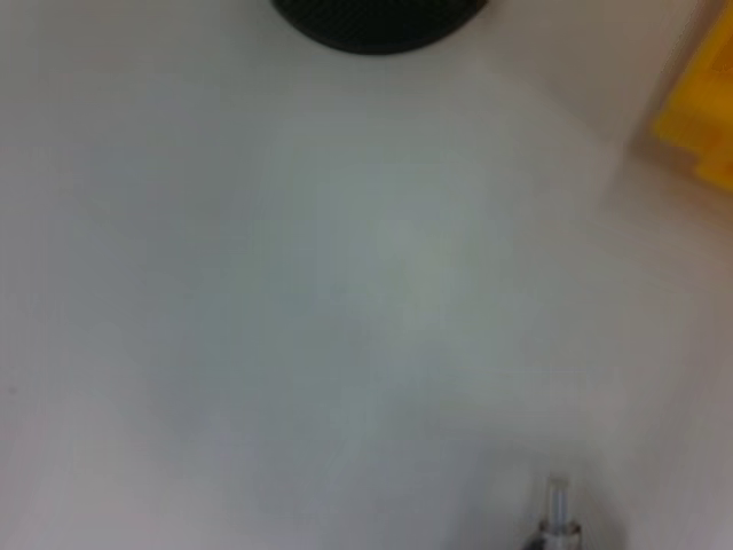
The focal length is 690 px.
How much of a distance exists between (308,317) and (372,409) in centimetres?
3.2

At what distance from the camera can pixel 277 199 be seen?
0.20 meters

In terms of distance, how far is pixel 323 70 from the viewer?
207 mm

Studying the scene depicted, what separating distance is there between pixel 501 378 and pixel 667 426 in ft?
0.15

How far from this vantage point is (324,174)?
20.4cm

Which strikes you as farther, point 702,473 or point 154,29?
point 154,29

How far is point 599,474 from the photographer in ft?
0.62

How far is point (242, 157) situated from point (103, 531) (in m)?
0.11

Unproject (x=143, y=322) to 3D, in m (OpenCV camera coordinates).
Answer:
(-0.068, 0.014, 0.204)

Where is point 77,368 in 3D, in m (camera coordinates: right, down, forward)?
(-0.087, 0.027, 0.205)

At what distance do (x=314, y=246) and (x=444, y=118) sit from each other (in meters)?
0.05

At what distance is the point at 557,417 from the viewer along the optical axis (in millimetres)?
191

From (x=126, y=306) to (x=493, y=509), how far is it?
11.9 cm

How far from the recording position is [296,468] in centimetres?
19.6

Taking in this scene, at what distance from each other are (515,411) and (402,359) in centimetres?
3.4

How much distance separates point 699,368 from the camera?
189mm

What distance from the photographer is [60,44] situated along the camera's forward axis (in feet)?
0.71

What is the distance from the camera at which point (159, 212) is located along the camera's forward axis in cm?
20.8

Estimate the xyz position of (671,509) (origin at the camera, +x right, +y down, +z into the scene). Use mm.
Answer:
(79, 62, 186)
